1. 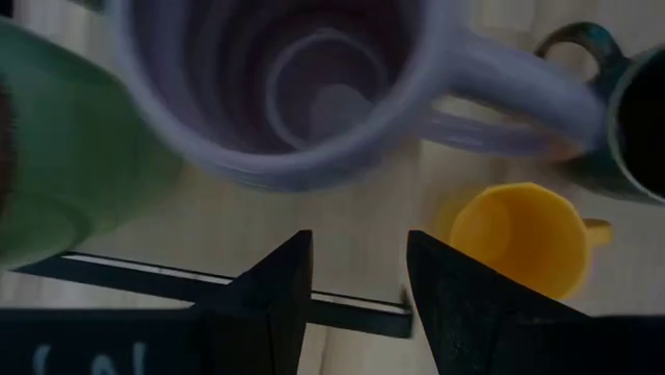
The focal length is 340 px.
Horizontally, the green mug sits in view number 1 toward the right.
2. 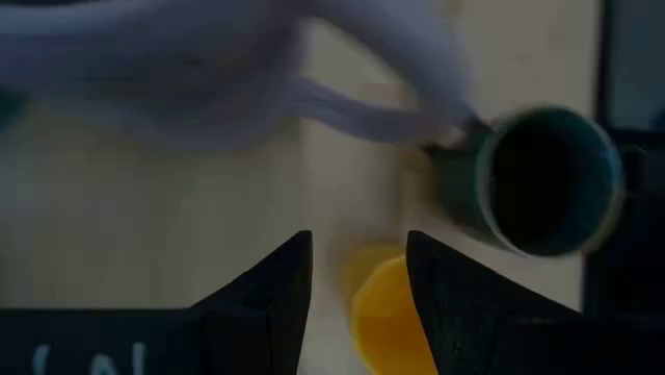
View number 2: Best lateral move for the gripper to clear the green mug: left.
